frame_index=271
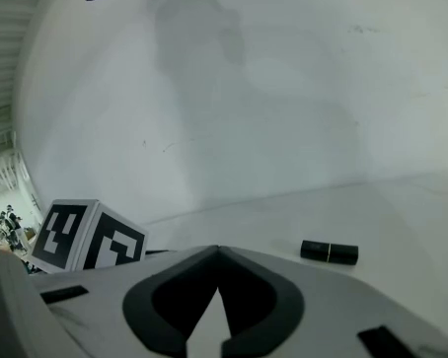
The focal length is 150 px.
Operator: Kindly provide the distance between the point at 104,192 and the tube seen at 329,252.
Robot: 0.720 meters.
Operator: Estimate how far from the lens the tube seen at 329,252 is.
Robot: 0.153 meters.
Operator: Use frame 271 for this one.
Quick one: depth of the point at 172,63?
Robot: 0.264 meters.
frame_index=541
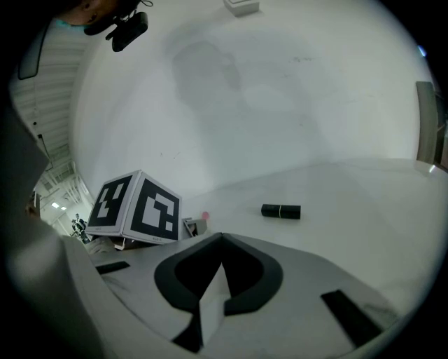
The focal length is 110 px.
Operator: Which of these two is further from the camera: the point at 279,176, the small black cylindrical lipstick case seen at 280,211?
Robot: The point at 279,176.
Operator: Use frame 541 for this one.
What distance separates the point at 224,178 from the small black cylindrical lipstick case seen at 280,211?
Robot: 0.228 meters.
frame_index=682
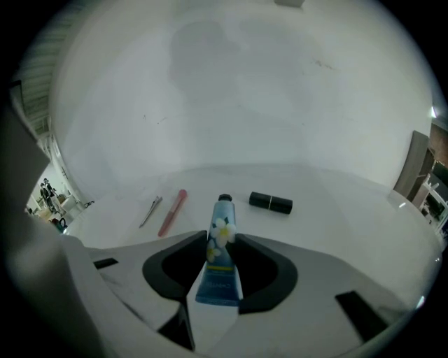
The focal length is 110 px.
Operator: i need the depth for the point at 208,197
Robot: 0.219 meters.
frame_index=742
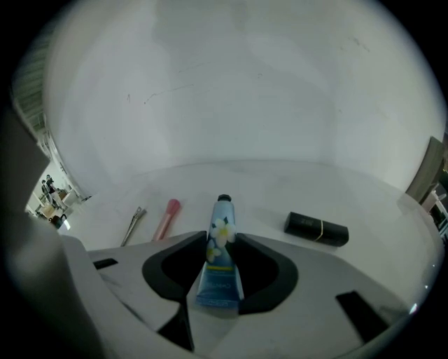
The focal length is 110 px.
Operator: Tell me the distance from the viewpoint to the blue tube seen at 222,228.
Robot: 0.100 meters.
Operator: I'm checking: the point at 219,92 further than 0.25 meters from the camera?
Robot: No.
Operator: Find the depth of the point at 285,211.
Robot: 0.120 meters.
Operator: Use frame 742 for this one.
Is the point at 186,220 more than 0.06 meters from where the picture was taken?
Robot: Yes.
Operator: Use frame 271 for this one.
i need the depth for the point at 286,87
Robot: 0.238 meters.
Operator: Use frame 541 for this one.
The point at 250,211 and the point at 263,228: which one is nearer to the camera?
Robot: The point at 263,228.
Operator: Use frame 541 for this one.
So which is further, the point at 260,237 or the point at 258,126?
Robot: The point at 258,126.
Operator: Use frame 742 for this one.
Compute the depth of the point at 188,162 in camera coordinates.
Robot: 0.260 meters.
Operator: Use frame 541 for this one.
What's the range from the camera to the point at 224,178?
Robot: 0.370 meters.
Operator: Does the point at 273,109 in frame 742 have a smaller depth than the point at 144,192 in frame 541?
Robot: No.
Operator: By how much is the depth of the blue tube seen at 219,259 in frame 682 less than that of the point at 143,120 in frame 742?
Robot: 0.124 meters.
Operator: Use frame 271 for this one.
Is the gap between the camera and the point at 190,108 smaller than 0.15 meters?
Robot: No.
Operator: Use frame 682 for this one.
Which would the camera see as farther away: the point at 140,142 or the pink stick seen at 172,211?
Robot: The point at 140,142.
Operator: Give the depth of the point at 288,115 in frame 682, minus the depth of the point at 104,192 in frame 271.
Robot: -0.286 meters.
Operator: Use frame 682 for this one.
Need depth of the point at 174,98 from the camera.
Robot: 0.249 meters.
